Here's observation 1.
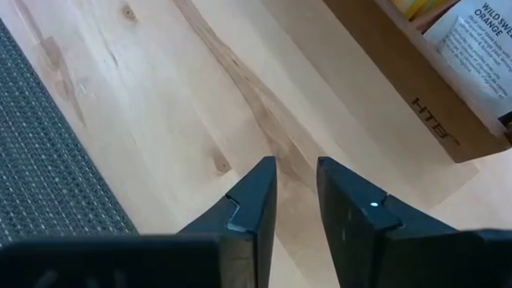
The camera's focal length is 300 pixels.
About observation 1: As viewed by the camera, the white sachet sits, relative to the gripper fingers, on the right.
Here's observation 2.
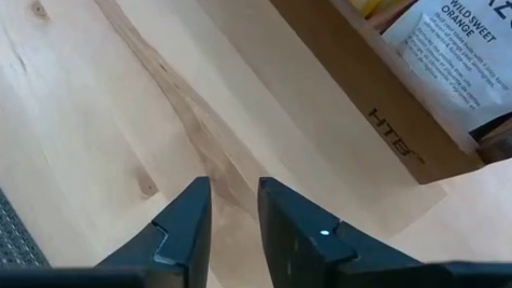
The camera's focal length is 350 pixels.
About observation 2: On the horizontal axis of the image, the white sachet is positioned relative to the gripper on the right.
